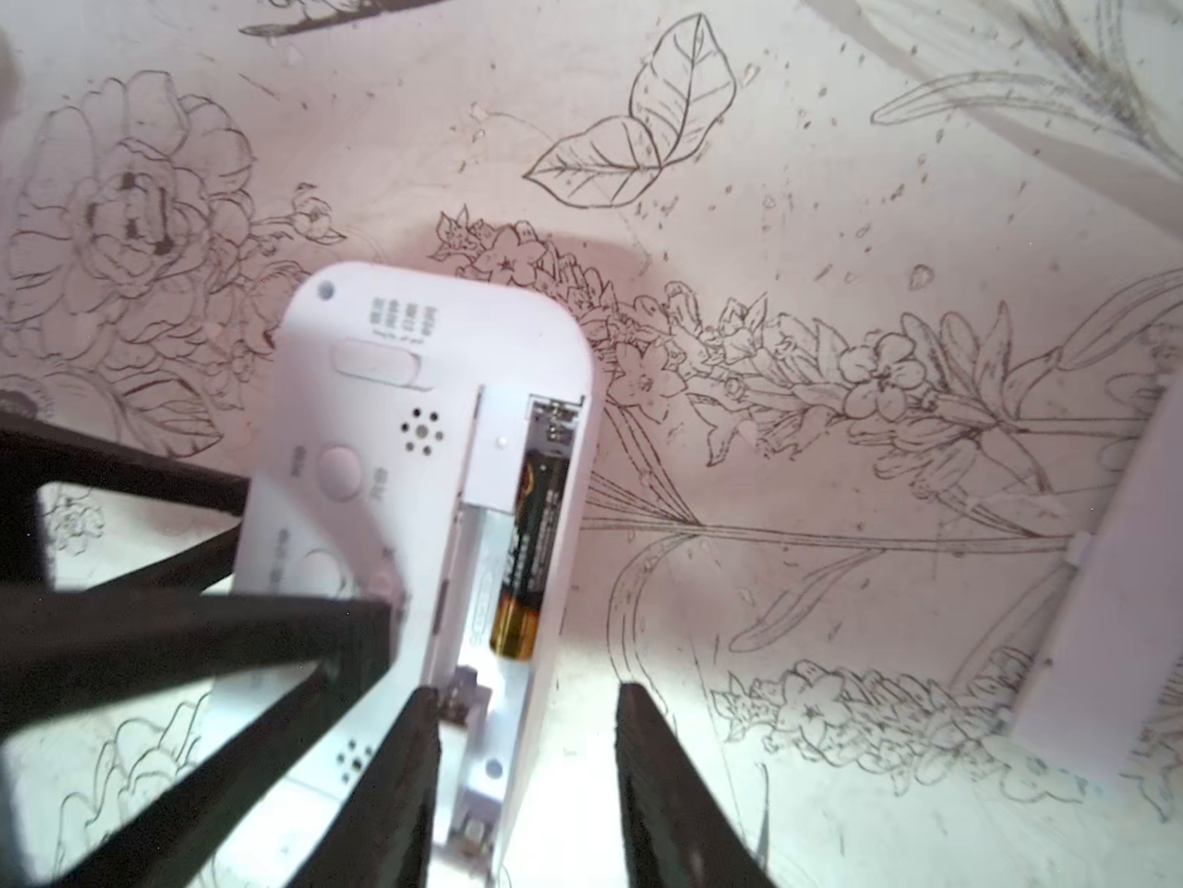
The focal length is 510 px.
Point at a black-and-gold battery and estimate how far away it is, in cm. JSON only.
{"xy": [546, 469], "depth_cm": 11.0}
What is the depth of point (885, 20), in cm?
13.9
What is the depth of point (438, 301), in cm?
11.2
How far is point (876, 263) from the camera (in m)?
0.138
